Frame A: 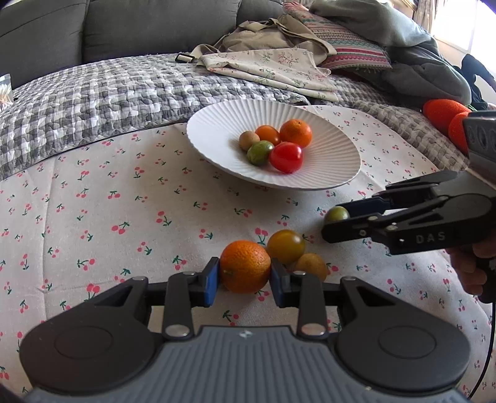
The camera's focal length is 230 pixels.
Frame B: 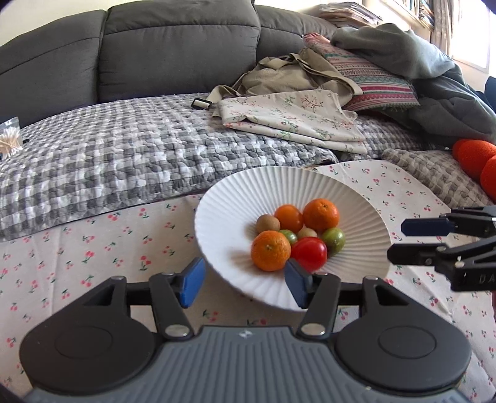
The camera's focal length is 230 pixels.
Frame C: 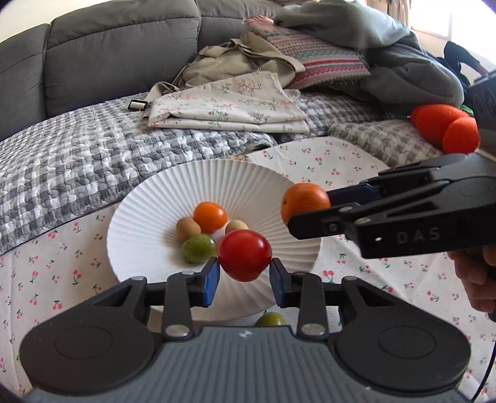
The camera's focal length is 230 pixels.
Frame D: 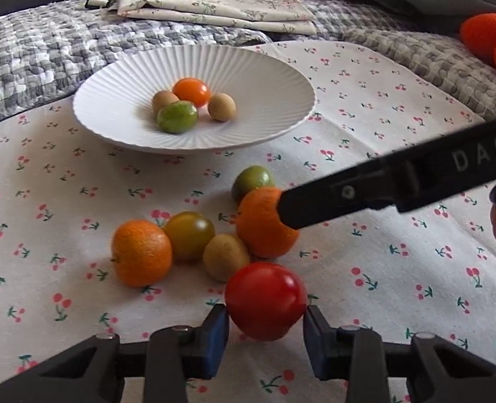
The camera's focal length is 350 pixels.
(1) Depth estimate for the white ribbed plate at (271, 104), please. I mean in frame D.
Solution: 12.2 inches.
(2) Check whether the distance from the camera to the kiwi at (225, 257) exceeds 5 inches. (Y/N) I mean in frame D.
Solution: Y.
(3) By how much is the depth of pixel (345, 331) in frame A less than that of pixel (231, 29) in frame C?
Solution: 25.7 inches.
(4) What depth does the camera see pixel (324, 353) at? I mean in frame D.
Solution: 3.8 inches.
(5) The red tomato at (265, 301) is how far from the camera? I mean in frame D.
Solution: 5.2 inches.
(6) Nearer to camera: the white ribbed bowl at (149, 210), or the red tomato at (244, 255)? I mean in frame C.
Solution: The red tomato.
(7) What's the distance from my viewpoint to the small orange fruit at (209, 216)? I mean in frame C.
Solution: 9.5 inches.
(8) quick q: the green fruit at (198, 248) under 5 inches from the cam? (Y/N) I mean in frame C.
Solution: N.
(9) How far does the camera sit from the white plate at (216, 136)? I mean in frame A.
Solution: 10.7 inches.
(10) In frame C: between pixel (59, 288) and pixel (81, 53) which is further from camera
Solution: Pixel (81, 53).
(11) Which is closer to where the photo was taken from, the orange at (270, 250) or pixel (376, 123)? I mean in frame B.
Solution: The orange at (270, 250).
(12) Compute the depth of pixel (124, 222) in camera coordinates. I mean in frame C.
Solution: 8.6 inches.
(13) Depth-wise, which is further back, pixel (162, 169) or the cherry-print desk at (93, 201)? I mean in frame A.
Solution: Pixel (162, 169).
